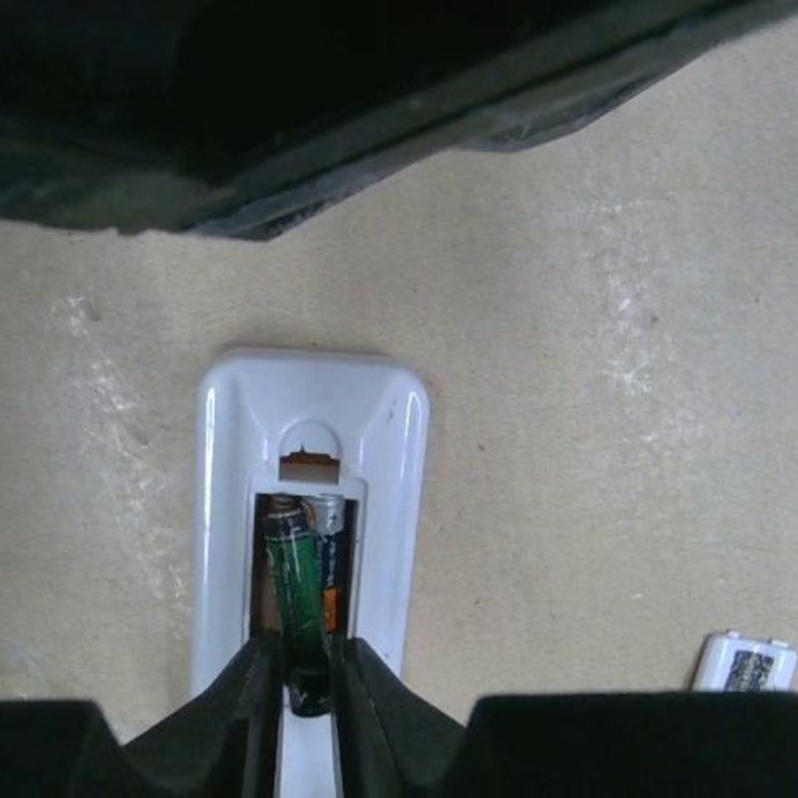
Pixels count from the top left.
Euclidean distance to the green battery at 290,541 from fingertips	0.2 inches
